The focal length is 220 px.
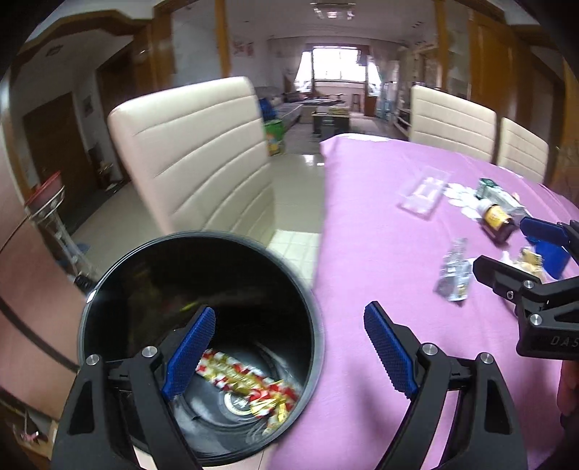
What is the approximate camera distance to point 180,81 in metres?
1.791

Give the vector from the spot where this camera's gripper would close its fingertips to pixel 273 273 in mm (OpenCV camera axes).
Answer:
(-15, -8, 86)

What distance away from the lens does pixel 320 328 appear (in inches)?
6.49

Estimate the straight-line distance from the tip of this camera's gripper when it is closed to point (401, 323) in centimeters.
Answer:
10.4

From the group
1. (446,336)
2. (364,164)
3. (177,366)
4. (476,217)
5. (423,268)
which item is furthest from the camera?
(364,164)

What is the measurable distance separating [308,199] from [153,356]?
5.939ft

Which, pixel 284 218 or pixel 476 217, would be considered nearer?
pixel 476 217

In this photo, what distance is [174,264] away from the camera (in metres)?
0.230

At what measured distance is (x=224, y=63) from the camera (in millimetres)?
1542

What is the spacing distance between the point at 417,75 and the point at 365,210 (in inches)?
186.64

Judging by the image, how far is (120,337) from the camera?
0.545 feet

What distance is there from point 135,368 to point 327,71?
618.6cm

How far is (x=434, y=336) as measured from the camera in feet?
0.484

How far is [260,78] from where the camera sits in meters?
3.871

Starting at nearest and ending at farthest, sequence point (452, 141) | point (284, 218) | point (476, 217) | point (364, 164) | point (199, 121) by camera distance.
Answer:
point (476, 217)
point (199, 121)
point (364, 164)
point (452, 141)
point (284, 218)

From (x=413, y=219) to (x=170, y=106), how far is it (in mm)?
397

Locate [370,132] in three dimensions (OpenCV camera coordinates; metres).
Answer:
(1.440, -2.026, 3.398)

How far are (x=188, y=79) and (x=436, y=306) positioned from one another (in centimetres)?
293.5

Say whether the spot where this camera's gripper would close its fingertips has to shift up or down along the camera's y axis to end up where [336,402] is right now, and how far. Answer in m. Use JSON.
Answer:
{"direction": "down", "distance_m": 0.073}

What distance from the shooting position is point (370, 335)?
10.5 cm

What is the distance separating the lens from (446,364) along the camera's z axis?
5.7cm

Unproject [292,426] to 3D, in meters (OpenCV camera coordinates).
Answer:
(0.002, 0.120, 0.113)

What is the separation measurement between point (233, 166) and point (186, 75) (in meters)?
2.518

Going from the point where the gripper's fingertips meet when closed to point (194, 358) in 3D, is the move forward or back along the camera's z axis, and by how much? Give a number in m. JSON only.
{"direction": "back", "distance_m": 0.048}

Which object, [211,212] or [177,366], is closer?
[177,366]

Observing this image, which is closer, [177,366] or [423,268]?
[177,366]

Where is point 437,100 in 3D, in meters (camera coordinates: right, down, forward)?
(0.548, -0.541, 0.554)
